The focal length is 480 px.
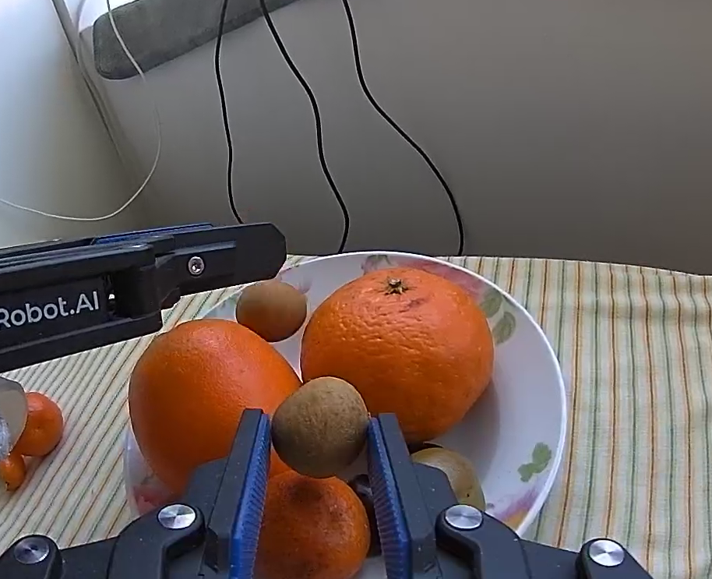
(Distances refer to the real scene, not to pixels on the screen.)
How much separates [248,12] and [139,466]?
365 mm

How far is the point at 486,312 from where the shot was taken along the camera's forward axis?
0.668ft

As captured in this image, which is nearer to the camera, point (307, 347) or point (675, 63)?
point (307, 347)

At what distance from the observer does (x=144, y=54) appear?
0.422 m

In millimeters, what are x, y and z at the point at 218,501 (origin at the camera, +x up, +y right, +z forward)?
(-39, -25, 80)

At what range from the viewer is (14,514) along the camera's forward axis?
187 mm

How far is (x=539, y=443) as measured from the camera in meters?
0.150

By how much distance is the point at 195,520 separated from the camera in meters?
0.073

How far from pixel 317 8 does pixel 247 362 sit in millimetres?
313

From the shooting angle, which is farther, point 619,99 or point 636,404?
point 619,99

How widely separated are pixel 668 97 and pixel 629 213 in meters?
0.114

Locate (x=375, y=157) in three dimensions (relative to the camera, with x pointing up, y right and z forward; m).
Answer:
(0.119, 0.019, 0.423)

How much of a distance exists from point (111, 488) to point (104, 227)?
1.454 feet

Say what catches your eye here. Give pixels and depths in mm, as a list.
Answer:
- mandarin (311, 538): 118 mm
- flowered plate (541, 405): 161 mm

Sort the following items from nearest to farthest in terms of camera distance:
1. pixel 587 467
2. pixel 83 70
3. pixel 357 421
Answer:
pixel 357 421, pixel 587 467, pixel 83 70

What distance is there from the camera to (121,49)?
42.7 centimetres

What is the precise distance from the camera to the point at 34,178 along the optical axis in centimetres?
44.3

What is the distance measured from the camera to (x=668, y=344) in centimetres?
19.6
